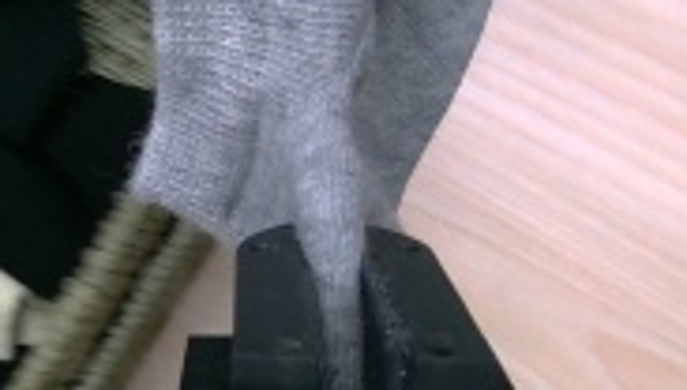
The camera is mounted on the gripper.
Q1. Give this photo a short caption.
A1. Gripper holding grey knitted fabric

Q2. How far from the camera would you say the point @ (305, 20) is? Give it in millimetres. Roughly is fine.
A2. About 106 mm

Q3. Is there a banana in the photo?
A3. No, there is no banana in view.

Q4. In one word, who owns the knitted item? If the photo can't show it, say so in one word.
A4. Unknown

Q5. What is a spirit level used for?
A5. It is used to check whether a surface is perfectly horizontal or vertical.

